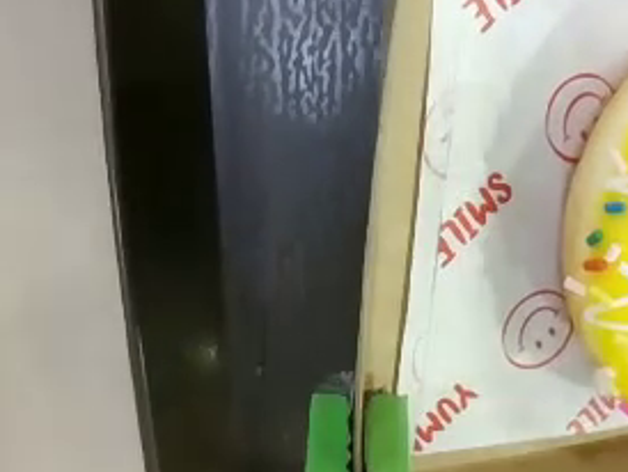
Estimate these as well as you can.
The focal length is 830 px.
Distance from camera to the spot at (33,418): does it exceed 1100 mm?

No

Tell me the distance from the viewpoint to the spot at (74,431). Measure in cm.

47.9

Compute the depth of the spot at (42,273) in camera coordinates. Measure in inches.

17.8

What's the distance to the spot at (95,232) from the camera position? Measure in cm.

44.2

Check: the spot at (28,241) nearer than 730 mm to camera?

Yes

